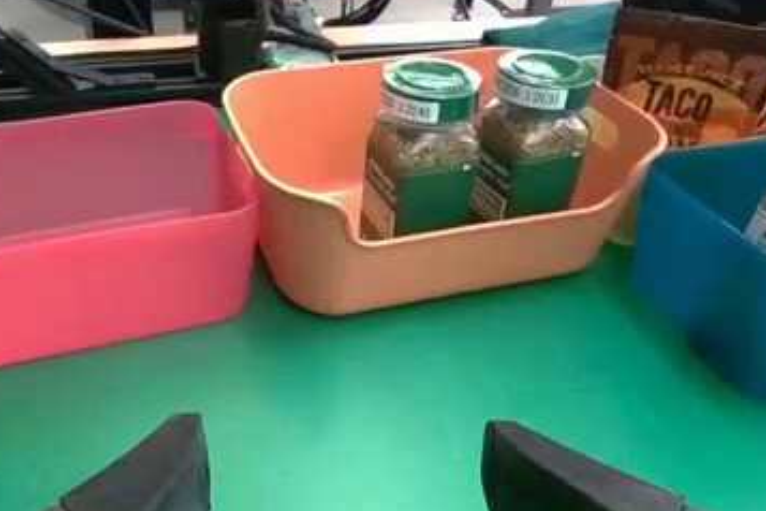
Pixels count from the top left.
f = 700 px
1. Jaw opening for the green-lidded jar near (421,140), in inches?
Probably around 2.0 inches.
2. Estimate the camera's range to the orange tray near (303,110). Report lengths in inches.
It's about 16.0 inches away.
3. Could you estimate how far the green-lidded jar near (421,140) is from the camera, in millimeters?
Around 308 millimeters.
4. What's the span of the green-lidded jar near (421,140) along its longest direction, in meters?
It measures roughly 0.079 meters.
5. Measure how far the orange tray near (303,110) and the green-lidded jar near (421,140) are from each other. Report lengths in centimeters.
approx 11.7 centimeters
